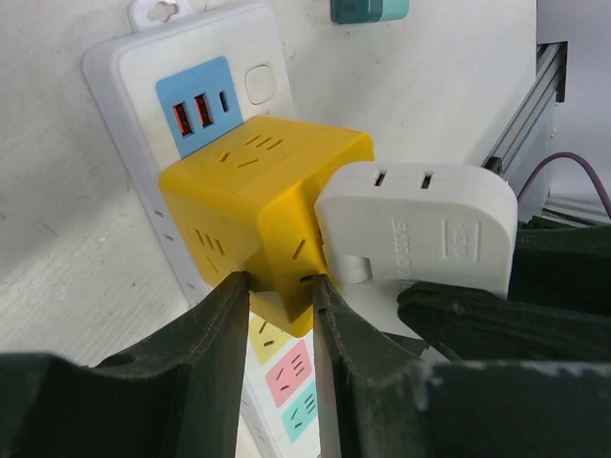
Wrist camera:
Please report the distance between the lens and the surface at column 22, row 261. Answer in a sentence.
The camera is separated from the surface at column 22, row 261 by 15.6 cm.

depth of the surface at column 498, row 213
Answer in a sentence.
The camera sees the surface at column 498, row 213 at a depth of 10.1 cm.

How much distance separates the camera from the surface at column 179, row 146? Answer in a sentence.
The range from the camera to the surface at column 179, row 146 is 15.9 cm.

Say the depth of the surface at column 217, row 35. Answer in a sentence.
As far as I can tell, the surface at column 217, row 35 is 15.9 cm from the camera.

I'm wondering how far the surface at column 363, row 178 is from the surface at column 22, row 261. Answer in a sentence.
The surface at column 22, row 261 and the surface at column 363, row 178 sit about 13.5 cm from each other.

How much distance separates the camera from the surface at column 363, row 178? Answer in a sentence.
The camera sees the surface at column 363, row 178 at a depth of 11.6 cm.

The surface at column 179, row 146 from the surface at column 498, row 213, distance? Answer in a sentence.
The vector from the surface at column 179, row 146 to the surface at column 498, row 213 has a length of 11.6 cm.

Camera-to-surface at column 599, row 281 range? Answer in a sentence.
The surface at column 599, row 281 is at a depth of 12.4 cm.

